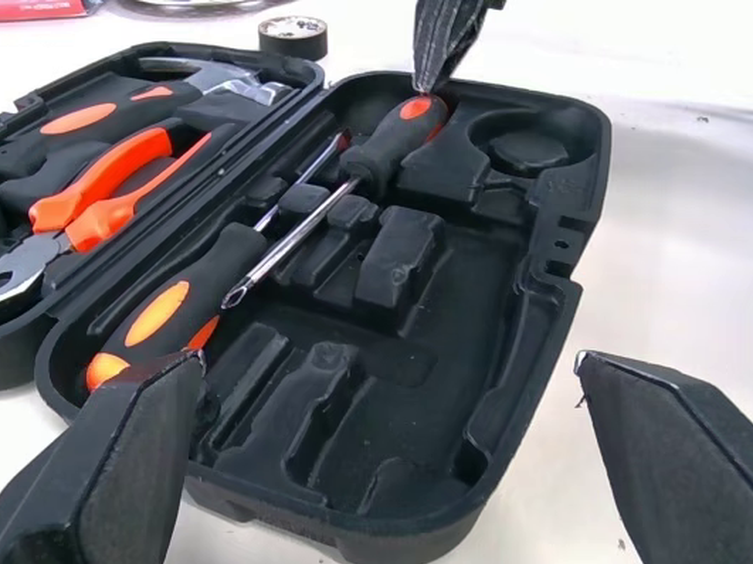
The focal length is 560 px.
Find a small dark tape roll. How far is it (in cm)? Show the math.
Position in the image: (292, 33)
Edge pixels: (258, 38), (326, 38)
Span in the image = 326 - 258 = 68 px
Real span ≈ 4.9 cm
Distance from the camera = focal length * real span / span in the image = 560 * 4.9 / 68 = 40.4 cm
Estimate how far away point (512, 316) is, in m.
0.184
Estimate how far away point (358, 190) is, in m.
0.243
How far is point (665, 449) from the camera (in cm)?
7.7
